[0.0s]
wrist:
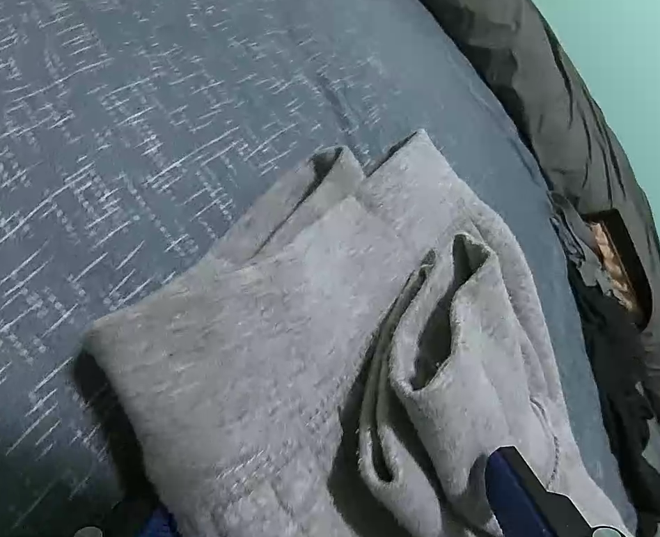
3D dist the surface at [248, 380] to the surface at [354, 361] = 4 cm
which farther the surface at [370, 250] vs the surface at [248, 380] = The surface at [370, 250]
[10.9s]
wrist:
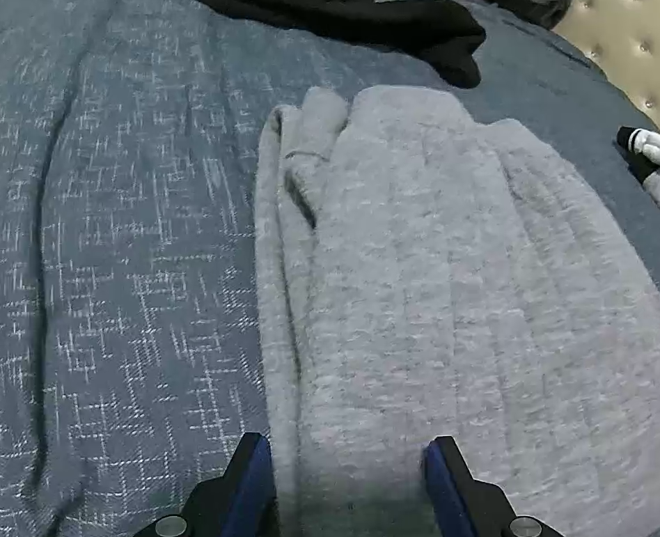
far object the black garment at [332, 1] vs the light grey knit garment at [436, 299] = The black garment
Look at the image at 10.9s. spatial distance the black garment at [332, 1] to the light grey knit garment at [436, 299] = 39 cm
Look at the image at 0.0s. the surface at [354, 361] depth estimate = 12 cm
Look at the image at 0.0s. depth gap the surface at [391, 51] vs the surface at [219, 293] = 30 cm
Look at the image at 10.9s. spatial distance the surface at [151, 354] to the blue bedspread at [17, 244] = 9 cm
